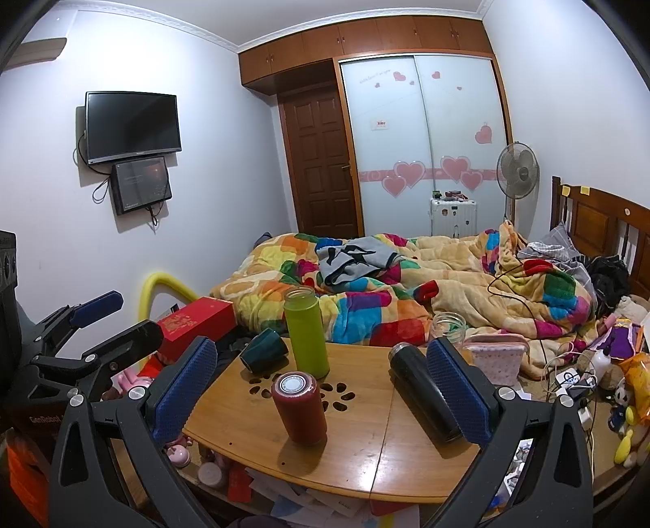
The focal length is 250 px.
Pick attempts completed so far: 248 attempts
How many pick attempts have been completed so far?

So far, 248 attempts have been completed.

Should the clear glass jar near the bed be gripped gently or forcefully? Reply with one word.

Gently

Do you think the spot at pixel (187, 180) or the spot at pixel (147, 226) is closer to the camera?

the spot at pixel (147, 226)

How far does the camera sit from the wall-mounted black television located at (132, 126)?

3.2 feet

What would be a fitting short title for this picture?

Cluttered bedroom with a messy bed

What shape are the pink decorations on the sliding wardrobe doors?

The pink decorations are heart-shaped.

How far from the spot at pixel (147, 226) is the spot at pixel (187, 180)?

1.6 feet

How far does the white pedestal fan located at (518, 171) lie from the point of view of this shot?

4.2 feet

